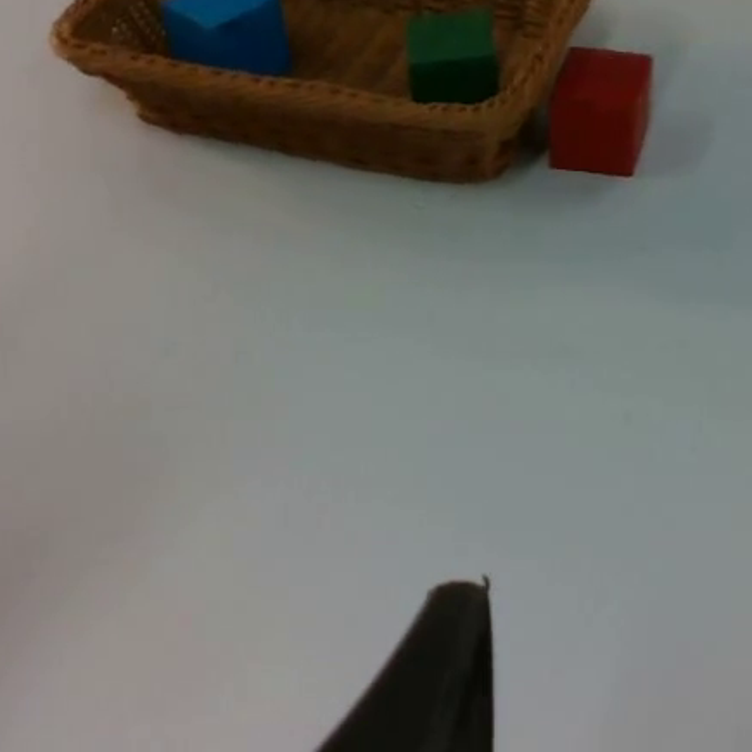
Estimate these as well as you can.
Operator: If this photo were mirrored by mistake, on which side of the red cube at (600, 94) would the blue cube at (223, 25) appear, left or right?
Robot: Right
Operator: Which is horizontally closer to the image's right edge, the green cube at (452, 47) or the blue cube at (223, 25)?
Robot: The green cube
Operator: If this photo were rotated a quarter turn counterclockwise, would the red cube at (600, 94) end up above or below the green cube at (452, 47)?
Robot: Above
